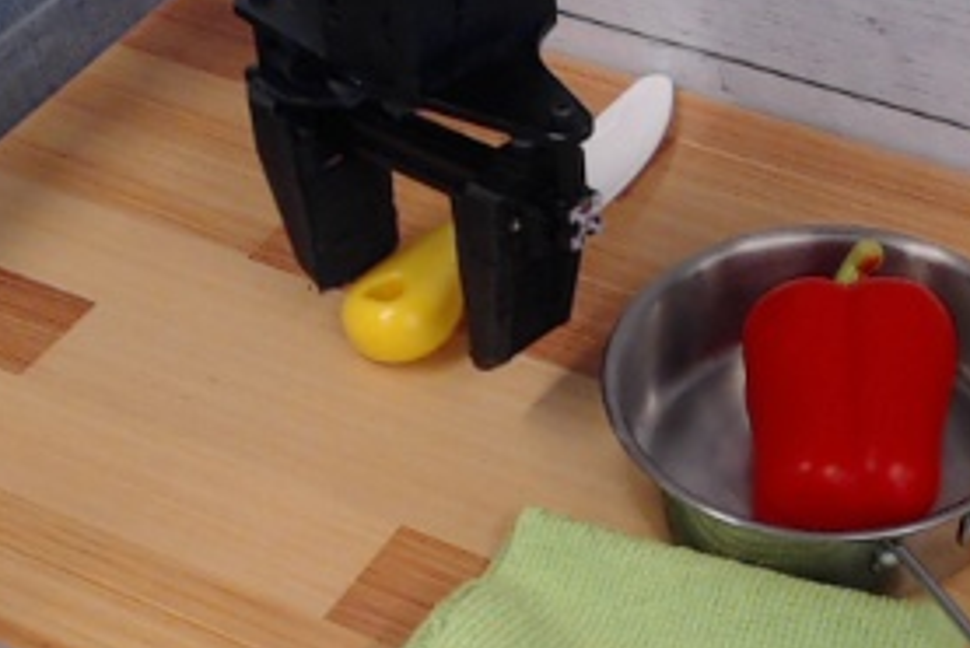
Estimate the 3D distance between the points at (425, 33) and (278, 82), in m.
0.053
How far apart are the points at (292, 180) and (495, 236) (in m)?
0.066
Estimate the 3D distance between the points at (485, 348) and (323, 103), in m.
0.067
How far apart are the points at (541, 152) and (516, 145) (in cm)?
0.6
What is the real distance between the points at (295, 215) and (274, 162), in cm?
1.4
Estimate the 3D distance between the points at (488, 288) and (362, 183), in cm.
6.2
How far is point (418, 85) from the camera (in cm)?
44.5
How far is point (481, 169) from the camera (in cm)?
44.6
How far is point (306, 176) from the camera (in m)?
0.487
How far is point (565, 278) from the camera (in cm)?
47.8
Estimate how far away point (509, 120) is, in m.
0.435
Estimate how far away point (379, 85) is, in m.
0.448
